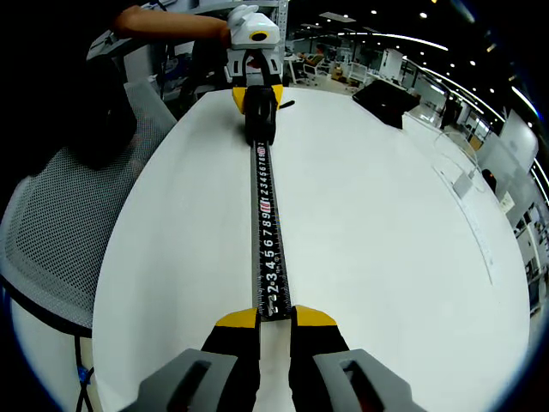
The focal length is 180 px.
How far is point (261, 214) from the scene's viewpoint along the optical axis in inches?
6.80

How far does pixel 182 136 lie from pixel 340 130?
0.308 m

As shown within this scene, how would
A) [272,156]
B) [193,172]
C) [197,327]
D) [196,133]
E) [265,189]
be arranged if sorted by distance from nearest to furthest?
[197,327], [265,189], [193,172], [272,156], [196,133]

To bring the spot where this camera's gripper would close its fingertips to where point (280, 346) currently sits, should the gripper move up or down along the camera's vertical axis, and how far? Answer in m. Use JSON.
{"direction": "down", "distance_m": 0.035}

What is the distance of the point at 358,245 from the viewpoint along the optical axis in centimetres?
16.9

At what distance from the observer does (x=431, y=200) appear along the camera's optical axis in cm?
22.5

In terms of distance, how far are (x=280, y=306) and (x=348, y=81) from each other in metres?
4.976

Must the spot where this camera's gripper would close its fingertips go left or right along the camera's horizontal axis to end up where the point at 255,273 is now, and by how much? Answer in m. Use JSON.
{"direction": "left", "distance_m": 0.022}

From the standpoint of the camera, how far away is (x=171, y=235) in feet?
0.533

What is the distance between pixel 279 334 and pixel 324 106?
504 millimetres

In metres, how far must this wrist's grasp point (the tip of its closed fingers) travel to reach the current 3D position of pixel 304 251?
0.053

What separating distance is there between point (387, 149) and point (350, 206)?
21.0 cm

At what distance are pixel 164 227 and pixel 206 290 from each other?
8.6 cm

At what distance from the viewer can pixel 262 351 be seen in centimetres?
11.0

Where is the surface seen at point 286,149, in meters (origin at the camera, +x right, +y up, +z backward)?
(0.015, 0.102, -0.258)

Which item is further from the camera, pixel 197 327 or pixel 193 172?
pixel 193 172

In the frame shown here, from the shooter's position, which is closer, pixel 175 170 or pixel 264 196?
pixel 264 196

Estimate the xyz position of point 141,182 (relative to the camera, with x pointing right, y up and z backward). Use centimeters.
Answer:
(-19.6, 5.2, -20.8)

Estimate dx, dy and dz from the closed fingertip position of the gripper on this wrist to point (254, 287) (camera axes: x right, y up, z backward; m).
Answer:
(-0.022, 0.005, -0.015)

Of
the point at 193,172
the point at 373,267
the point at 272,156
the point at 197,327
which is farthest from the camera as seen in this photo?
the point at 272,156

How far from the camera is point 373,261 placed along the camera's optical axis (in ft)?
0.524

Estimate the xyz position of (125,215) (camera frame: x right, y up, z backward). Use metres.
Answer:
(-0.192, 0.004, -0.173)

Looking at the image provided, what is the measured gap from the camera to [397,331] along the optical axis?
0.117 m

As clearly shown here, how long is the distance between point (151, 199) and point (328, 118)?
381 millimetres

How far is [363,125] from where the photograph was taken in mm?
356

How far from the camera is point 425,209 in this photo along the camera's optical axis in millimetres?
210

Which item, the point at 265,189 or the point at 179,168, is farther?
the point at 179,168
